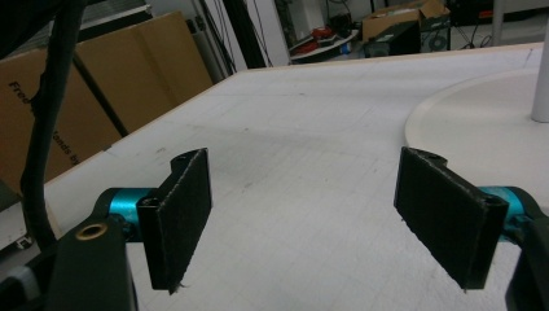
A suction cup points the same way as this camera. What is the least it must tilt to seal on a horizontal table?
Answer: 61°.
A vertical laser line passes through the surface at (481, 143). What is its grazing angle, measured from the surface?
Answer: 89°.
